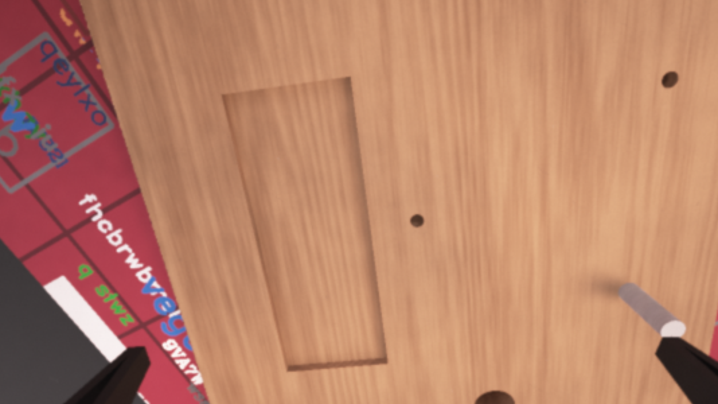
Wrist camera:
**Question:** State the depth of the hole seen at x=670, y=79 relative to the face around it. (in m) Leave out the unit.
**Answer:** 0.005

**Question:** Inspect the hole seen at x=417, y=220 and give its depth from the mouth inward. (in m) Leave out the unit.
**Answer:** 0.004

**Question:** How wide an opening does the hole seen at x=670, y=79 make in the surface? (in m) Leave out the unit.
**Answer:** 0.004

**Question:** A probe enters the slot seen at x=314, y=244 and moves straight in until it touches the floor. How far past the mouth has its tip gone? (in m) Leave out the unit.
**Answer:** 0.004

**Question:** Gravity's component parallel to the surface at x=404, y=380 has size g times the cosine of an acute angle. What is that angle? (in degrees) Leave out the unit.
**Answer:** 90

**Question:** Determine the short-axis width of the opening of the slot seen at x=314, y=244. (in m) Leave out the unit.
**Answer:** 0.038

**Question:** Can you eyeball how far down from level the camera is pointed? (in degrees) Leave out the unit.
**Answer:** 72

